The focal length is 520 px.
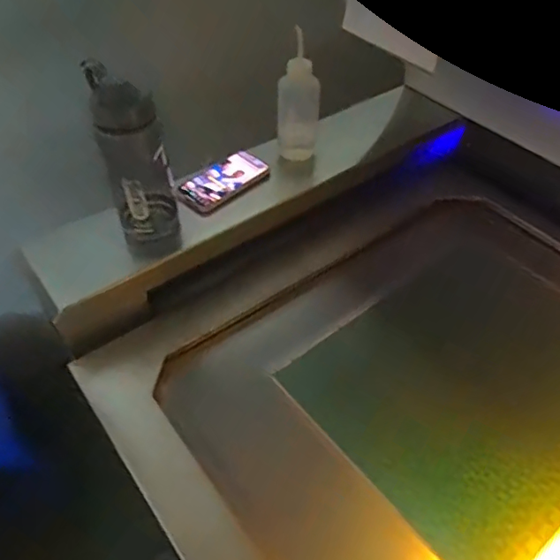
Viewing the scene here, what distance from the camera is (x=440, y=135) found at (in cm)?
109.2

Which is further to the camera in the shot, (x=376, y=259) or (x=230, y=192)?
(x=376, y=259)

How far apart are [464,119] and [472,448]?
2.309 feet

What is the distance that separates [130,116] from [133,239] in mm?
231

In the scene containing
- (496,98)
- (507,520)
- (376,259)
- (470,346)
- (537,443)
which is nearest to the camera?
(507,520)

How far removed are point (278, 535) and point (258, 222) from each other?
1.595ft

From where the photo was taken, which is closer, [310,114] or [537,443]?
[537,443]

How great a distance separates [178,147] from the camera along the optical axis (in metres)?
1.045

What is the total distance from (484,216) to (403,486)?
1.942 feet

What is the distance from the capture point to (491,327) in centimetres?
91.3

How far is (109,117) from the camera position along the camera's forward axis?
0.678 metres

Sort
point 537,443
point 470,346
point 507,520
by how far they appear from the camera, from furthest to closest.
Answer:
point 470,346 > point 537,443 > point 507,520

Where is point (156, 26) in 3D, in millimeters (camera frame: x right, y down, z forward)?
(-212, -436, 893)

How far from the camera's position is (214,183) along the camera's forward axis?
2.980 feet

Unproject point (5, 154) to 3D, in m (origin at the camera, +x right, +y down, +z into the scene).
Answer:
(-0.607, -0.278, 1.147)

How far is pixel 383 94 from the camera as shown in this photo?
1.160 metres

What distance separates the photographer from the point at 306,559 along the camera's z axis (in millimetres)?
669

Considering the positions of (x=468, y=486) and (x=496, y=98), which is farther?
(x=496, y=98)

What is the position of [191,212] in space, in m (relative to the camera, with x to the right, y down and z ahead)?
(-0.148, -0.112, 0.863)

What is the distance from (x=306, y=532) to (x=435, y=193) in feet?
2.294

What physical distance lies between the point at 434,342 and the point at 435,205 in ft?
1.057

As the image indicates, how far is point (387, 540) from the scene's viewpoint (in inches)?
25.74

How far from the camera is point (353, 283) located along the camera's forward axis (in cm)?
93.7
